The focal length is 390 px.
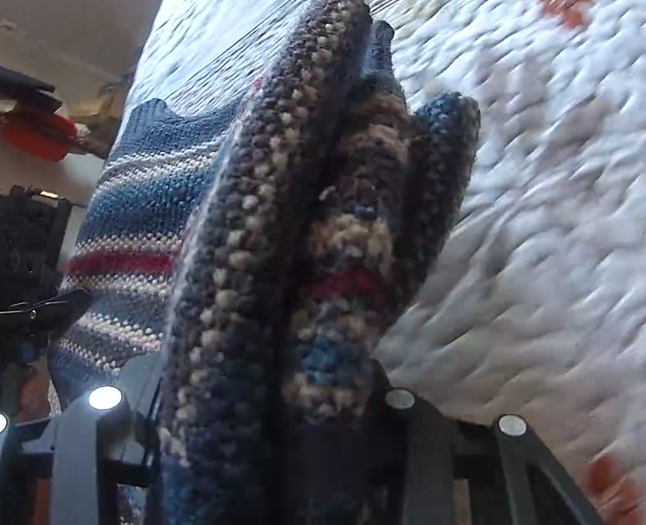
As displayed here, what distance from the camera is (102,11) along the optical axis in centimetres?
174.5

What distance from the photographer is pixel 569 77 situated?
0.19 metres

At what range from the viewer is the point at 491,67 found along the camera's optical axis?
0.24 meters

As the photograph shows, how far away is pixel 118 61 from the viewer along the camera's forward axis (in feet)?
7.12

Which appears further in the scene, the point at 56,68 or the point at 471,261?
the point at 56,68

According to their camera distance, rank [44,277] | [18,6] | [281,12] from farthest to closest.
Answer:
[18,6]
[281,12]
[44,277]

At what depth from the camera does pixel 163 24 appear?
3.397 ft

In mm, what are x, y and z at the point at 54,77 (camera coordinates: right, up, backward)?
(-1829, 1287, -2007)

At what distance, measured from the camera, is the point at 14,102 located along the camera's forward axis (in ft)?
4.86

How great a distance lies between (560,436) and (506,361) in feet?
0.18

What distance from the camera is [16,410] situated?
0.20 meters

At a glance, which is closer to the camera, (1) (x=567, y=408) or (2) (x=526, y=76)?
(1) (x=567, y=408)

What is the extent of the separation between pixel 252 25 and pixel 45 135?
1.90m

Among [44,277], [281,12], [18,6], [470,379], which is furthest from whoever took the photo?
[18,6]

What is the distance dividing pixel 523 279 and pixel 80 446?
0.21 meters

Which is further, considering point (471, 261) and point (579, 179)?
point (471, 261)

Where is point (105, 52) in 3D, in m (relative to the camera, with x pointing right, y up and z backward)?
(-1.447, 1.447, -2.081)

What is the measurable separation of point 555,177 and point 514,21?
13.6 centimetres

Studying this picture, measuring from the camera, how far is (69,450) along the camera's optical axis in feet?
0.19

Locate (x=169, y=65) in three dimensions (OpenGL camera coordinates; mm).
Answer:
(-387, 516, -867)

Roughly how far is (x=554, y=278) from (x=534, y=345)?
0.04 m

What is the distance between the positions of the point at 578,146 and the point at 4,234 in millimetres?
397

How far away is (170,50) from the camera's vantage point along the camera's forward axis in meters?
0.90
